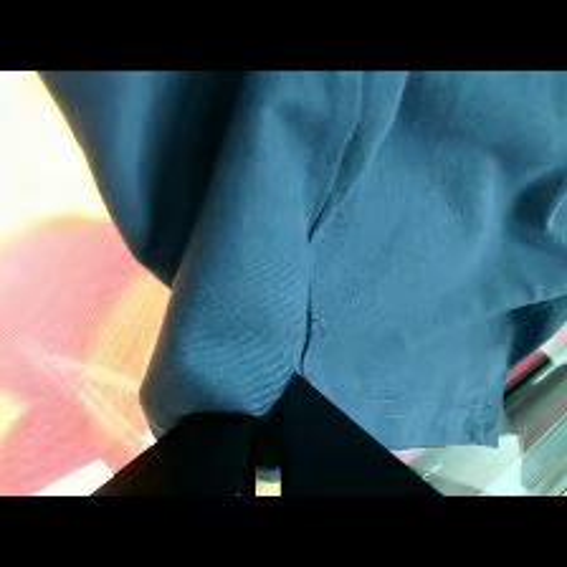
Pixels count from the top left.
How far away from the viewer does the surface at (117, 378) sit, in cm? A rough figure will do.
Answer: Around 20 centimetres
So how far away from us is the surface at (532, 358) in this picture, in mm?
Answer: Around 395 millimetres
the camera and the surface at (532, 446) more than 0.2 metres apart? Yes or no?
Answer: Yes
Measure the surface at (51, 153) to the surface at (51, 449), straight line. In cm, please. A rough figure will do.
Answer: Around 9 centimetres
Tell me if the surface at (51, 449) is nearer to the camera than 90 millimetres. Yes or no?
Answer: No
